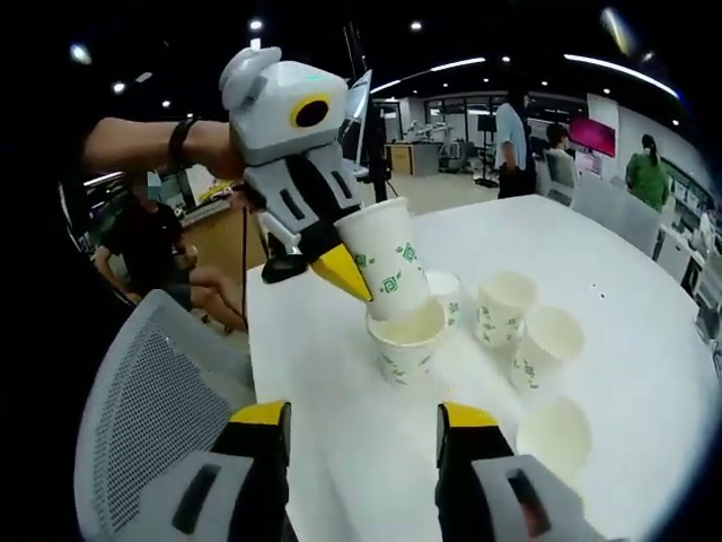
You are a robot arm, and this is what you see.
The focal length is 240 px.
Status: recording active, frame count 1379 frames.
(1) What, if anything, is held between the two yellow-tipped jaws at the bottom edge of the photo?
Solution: Nothing
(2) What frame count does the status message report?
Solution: 1379 frames
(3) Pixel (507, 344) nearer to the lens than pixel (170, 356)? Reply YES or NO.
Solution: NO
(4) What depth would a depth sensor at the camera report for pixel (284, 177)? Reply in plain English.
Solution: From the lens, pixel (284, 177) is about 5.9 in away.
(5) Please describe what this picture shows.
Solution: A hand-held gripper is holding a paper cup over another on a white table with several more cups, in a room where people are visible in the background.
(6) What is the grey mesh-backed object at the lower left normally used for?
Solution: Sitting on
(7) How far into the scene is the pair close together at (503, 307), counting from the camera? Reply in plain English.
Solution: From where the picture was taken, the pair close together at (503, 307) is about 8.5 in away.
